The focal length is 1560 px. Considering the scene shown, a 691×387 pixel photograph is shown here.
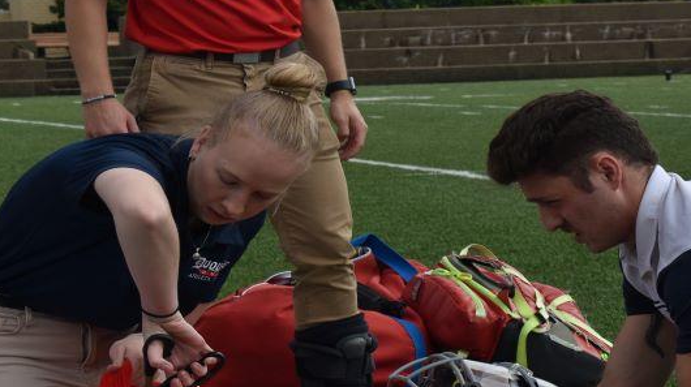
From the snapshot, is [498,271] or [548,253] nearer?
[498,271]

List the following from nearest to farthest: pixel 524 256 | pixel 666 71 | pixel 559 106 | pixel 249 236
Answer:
pixel 559 106 → pixel 249 236 → pixel 524 256 → pixel 666 71

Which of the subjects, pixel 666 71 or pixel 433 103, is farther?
pixel 666 71

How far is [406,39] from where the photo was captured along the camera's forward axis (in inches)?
1212

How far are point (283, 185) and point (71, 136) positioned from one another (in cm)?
1305

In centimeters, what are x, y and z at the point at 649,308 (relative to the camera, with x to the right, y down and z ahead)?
(69, 26, 348)

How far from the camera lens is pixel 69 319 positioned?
3892 millimetres

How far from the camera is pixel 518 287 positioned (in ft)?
15.4

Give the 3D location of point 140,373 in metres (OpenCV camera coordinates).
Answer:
(-0.42, 0.37, 3.23)

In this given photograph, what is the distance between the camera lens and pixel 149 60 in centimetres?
468

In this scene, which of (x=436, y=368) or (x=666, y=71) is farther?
(x=666, y=71)

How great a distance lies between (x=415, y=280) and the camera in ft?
15.9

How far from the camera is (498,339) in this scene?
4513 millimetres

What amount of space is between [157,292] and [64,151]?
55 centimetres

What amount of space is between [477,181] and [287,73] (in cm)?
710

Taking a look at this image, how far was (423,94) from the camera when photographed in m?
23.7

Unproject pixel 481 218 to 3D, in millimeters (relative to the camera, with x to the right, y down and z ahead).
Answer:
(735, 133, 8382)

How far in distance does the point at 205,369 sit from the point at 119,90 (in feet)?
82.8

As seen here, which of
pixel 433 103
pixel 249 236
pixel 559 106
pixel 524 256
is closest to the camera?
pixel 559 106

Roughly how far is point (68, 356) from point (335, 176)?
37.6 inches

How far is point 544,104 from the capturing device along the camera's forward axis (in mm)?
3176

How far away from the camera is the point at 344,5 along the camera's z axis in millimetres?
39064

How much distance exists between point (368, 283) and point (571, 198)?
73.6 inches
